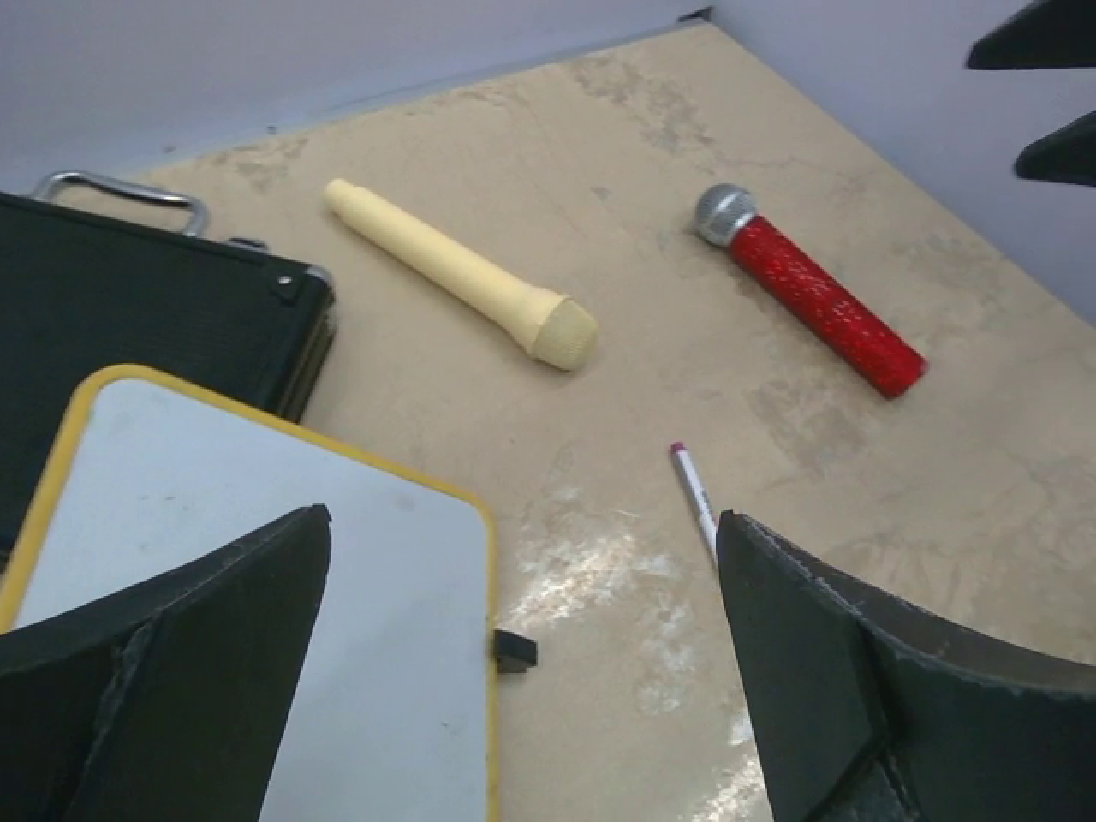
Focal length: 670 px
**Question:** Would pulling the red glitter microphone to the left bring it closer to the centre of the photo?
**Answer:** yes

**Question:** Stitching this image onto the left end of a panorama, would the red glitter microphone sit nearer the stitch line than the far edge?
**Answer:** yes

